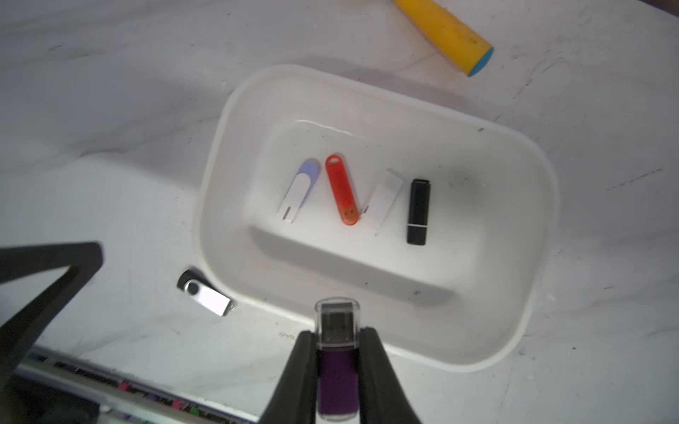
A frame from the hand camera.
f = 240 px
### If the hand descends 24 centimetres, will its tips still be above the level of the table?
No.

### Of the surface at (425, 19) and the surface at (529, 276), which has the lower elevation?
The surface at (425, 19).

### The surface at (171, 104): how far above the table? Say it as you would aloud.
Zero centimetres.

